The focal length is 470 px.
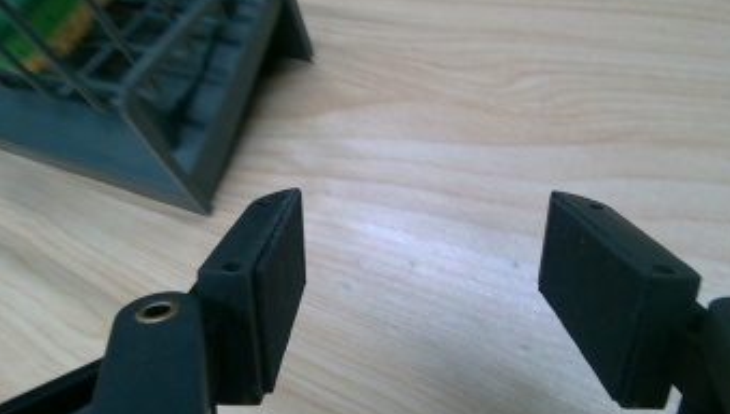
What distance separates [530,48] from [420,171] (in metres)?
0.079

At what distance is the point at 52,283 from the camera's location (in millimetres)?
187

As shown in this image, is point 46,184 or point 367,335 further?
point 46,184

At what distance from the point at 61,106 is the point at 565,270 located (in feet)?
0.705

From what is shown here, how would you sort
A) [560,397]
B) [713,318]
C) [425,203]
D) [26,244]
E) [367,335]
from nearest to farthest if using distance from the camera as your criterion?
[713,318] → [560,397] → [367,335] → [425,203] → [26,244]

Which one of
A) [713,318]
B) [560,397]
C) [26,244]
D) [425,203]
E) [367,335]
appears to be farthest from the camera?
[26,244]

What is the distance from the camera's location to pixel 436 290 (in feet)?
0.501

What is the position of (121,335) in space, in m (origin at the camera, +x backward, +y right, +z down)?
(-0.063, -0.032, 0.017)

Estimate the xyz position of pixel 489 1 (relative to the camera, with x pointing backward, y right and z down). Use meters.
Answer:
(-0.225, 0.061, -0.100)

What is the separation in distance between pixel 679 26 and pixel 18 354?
11.38 inches

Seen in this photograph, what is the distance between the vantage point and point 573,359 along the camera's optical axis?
133 mm

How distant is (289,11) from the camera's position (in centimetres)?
20.5

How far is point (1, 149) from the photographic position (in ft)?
0.780

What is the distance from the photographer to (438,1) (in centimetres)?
23.3

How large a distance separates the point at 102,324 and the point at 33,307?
1.32 inches

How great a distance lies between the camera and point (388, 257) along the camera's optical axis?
163 mm

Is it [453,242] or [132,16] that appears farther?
[132,16]

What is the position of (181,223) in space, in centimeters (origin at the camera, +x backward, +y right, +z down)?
(-18.9, -7.3, 0.6)

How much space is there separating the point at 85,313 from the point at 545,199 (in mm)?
173

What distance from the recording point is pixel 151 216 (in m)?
0.195

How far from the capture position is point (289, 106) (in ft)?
0.697

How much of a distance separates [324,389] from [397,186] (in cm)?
7.6

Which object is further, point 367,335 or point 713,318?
point 367,335
